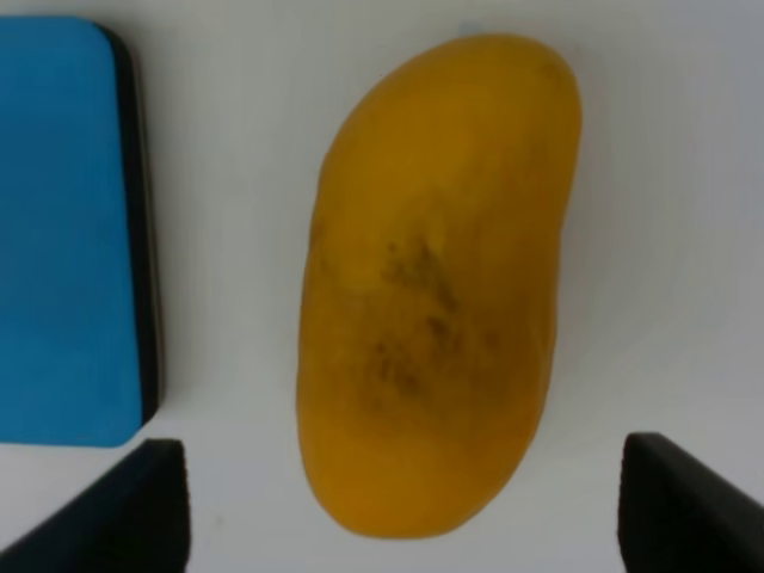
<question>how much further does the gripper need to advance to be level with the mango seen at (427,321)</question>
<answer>36 millimetres.</answer>
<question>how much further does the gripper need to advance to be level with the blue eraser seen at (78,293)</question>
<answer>76 millimetres.</answer>
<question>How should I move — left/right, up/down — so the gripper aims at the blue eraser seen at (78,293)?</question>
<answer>Left by 84 millimetres, up by 1 millimetre.</answer>
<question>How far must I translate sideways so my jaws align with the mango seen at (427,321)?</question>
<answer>Right by 5 millimetres.</answer>
